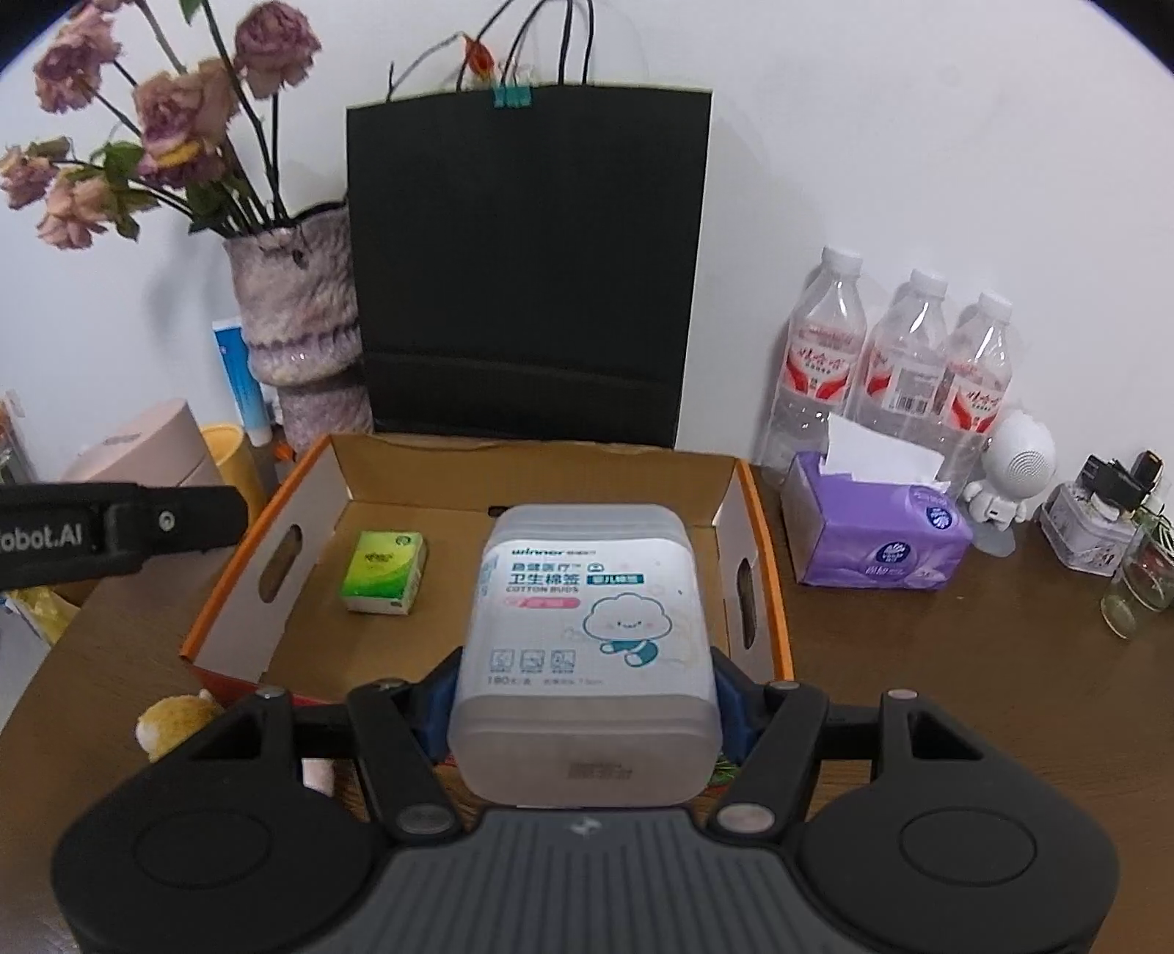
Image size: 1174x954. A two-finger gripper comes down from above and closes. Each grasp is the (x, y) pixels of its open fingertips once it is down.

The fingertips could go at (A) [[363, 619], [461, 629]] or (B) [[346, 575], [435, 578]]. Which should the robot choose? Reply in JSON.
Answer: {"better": "B", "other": "finger_hits_object"}

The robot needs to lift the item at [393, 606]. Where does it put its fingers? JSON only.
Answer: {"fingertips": [[330, 586], [441, 600]]}

